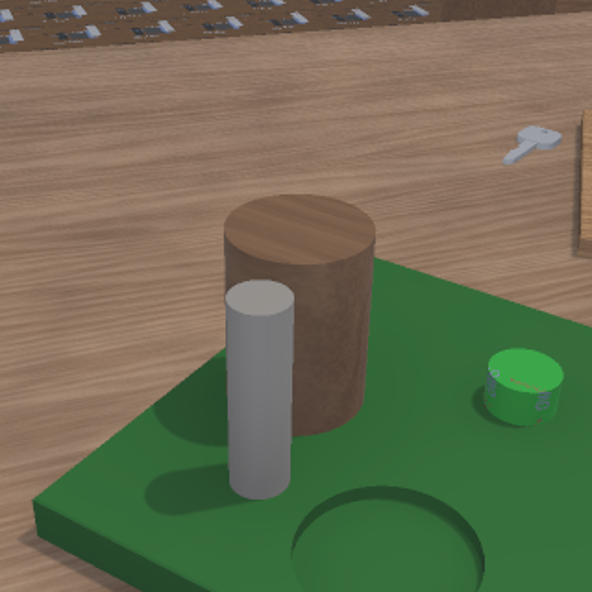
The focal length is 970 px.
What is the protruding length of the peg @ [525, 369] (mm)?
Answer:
11
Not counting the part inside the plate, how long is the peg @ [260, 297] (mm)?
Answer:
54
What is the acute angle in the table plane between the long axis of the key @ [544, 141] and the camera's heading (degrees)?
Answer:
37
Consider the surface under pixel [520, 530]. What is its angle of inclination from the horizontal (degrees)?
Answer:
0
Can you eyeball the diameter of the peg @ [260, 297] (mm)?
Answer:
15
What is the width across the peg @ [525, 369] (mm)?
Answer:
21
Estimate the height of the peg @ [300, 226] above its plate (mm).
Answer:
53
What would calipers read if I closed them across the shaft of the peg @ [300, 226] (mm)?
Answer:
39
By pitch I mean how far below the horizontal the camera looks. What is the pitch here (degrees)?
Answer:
32
